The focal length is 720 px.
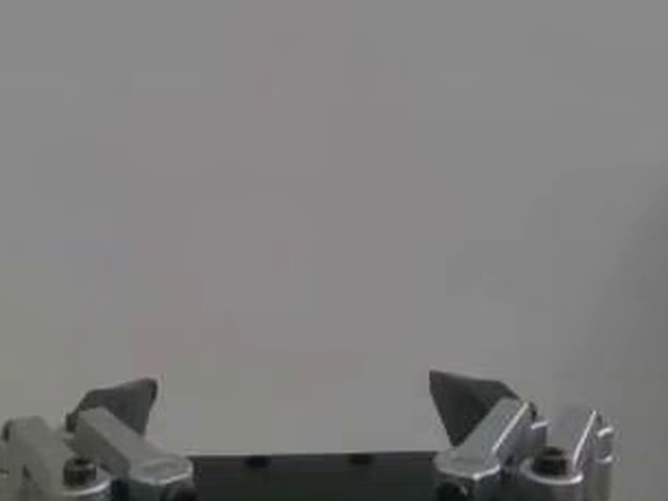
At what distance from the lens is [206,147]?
1.848ft

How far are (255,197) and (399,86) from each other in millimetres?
162

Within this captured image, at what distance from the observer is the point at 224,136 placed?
56.9 cm

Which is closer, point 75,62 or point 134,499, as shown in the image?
point 134,499

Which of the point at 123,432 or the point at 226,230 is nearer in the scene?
the point at 123,432

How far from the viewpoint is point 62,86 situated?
1.744ft

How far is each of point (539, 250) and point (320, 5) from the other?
28.4cm

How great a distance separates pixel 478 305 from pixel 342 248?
0.423ft

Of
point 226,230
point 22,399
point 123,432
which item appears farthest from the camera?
point 226,230

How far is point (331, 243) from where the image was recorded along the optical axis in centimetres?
58.9

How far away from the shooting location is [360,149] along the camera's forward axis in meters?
0.604

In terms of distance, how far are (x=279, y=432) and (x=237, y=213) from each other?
6.84 inches

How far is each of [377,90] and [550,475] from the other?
495 mm

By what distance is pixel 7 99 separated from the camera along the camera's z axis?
0.518m

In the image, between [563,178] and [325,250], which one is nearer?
[325,250]

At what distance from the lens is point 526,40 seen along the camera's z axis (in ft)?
2.173

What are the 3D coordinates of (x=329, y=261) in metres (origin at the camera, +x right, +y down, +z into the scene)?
(-0.005, 0.009, 0.587)

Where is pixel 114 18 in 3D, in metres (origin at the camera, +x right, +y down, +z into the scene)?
(-0.172, -0.182, 0.549)

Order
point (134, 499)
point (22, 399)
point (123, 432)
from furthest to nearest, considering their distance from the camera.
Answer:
point (22, 399), point (123, 432), point (134, 499)

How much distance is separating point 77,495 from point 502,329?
532 mm

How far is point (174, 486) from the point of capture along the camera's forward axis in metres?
0.140

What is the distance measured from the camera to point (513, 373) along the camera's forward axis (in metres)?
0.631

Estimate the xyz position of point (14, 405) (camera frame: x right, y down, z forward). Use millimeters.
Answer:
(-231, 112, 505)
